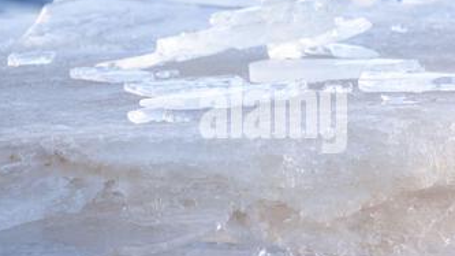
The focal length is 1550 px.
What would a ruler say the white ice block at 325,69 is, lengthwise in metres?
0.14
